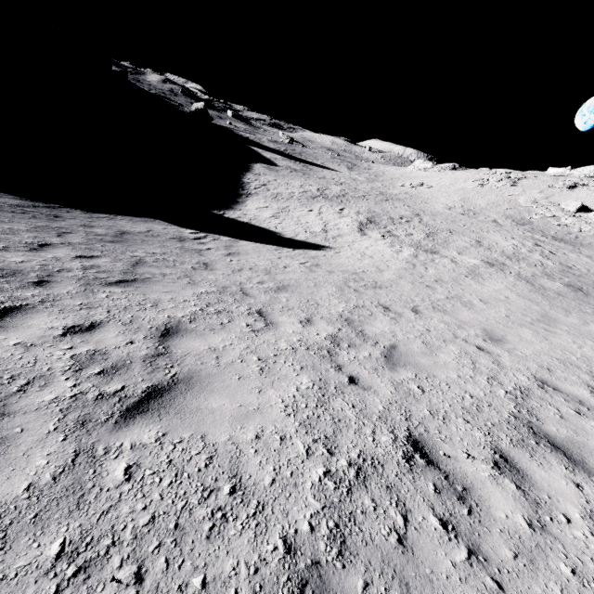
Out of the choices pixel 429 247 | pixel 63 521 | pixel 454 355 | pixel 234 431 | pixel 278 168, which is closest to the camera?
pixel 63 521

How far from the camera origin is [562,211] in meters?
35.8

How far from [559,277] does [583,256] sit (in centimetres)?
968

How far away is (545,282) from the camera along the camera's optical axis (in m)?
15.0

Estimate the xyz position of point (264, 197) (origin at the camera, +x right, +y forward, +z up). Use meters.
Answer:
(-3.13, 28.17, 9.46)

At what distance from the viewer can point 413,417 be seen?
13.3 feet

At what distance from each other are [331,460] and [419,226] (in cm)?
2547

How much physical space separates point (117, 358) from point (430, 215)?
31.8 metres

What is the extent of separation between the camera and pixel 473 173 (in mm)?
58219

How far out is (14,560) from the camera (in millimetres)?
1724

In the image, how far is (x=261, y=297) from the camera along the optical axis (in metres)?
7.92

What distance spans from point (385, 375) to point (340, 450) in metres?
2.18

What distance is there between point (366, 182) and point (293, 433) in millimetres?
55276

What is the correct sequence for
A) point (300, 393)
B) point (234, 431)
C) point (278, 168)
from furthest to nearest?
point (278, 168) > point (300, 393) > point (234, 431)

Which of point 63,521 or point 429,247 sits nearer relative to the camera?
point 63,521

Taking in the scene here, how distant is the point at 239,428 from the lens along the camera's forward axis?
3.12 meters

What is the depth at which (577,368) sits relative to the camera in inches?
268

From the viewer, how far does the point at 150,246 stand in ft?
34.3

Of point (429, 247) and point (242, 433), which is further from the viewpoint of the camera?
point (429, 247)

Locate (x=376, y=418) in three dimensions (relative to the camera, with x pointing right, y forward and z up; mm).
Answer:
(1025, 3838, -1565)

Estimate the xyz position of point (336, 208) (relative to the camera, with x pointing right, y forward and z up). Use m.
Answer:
(3.76, 28.28, 8.44)

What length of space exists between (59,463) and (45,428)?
0.46 metres

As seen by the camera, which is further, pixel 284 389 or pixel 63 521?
pixel 284 389
